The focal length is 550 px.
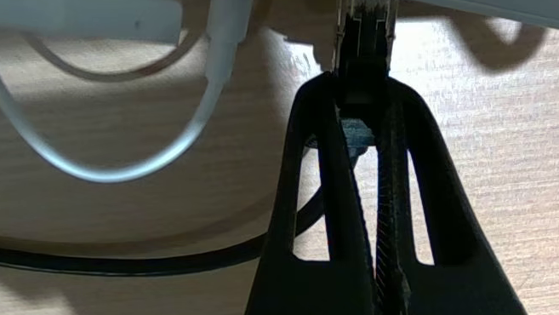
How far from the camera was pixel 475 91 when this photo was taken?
146 millimetres

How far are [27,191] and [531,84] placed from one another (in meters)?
0.15

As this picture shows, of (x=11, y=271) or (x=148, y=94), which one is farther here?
(x=11, y=271)

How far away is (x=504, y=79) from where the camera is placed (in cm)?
14.4

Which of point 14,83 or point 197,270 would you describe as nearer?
point 14,83

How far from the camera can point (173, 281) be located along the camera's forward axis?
0.19 metres

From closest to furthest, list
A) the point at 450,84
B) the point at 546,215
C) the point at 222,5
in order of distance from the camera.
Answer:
the point at 222,5 < the point at 450,84 < the point at 546,215

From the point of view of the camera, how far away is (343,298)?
0.266 feet

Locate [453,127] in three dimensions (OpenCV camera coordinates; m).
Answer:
(0.049, -0.009, 0.153)

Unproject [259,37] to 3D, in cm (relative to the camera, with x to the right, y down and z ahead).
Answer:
(-0.5, -3.1, 14.1)

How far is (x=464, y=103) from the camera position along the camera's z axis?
14.8 centimetres

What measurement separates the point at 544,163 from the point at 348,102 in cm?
8.0

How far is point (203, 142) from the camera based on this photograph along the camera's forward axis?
15.9 cm

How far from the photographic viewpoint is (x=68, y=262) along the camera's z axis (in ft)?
0.60

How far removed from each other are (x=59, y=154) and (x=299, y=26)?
79mm

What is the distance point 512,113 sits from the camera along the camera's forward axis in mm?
151

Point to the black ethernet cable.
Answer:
(19,256)
